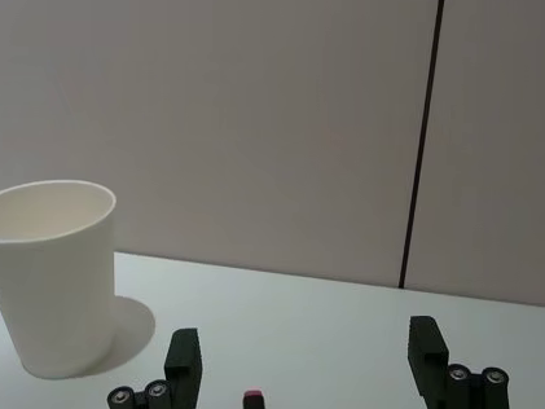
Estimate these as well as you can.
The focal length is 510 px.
Measured in 3D, the distance from the surface at (467, 118) to the surface at (181, 348) is 30.3 centimeters.
Relative to the camera, the surface at (181, 348) sits at a depth of 15.8 centimeters.
Of the surface at (332, 245) and the surface at (319, 396), the one in front from the camera's view is the surface at (319, 396).
The distance between the lens and the surface at (467, 118) is 38.0 centimeters.
When the surface at (457, 282) and the surface at (119, 357) are compared by camera distance, the farther is the surface at (457, 282).
Seen from the camera, the surface at (495, 114) lies at a depth of 37.3 centimeters.
distance from the surface at (332, 245) to the surface at (319, 396) is roughly 14.2 centimeters
In the real scene, the surface at (119, 357) and the surface at (495, 114) are separated by 33.0 centimeters, point to point.
